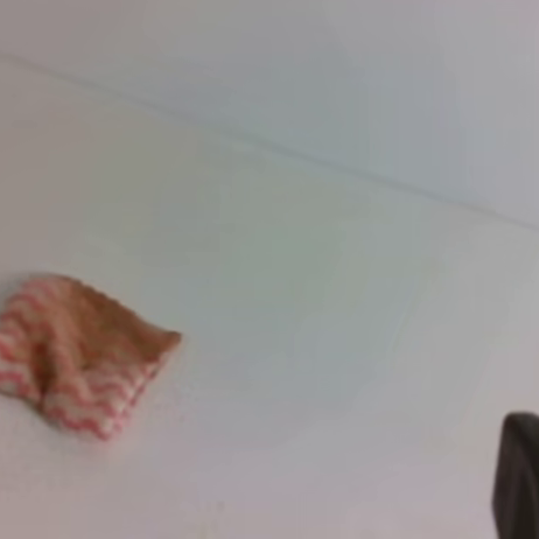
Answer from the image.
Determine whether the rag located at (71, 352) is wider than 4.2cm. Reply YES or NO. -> YES
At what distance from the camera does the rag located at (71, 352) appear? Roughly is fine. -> 0.44m
